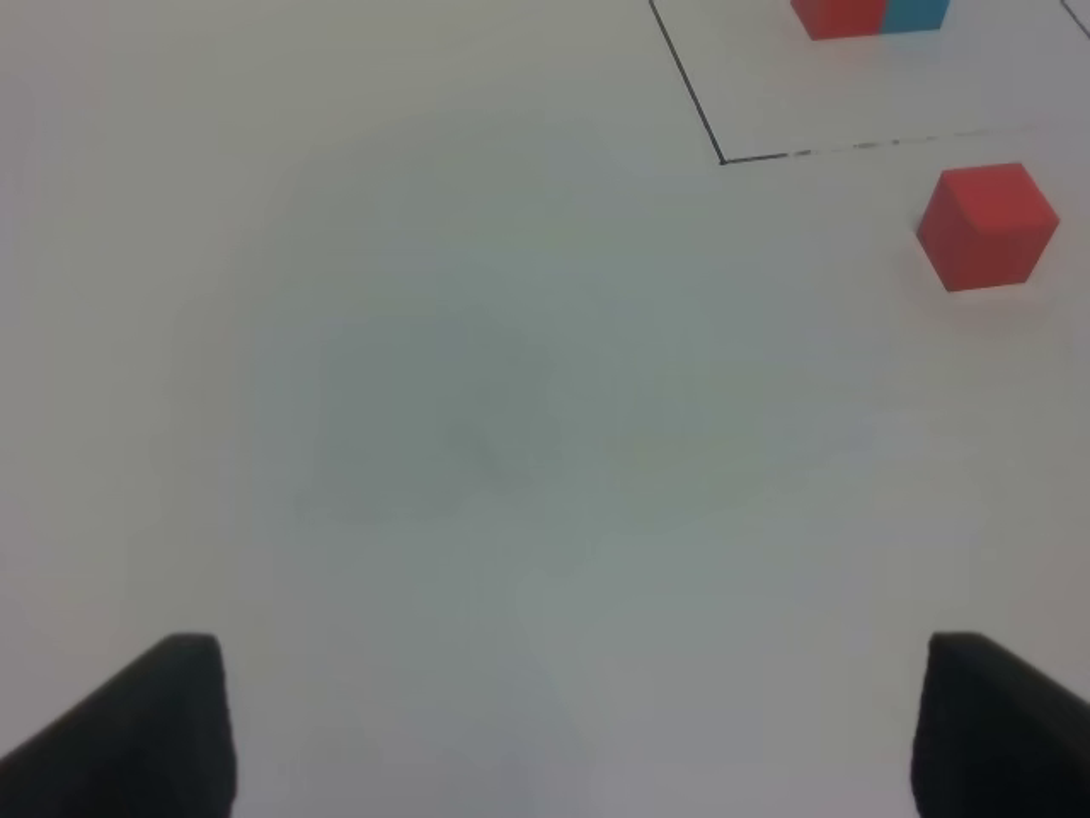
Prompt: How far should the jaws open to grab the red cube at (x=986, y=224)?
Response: Approximately 0.064 m.

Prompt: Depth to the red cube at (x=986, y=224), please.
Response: Approximately 0.462 m.

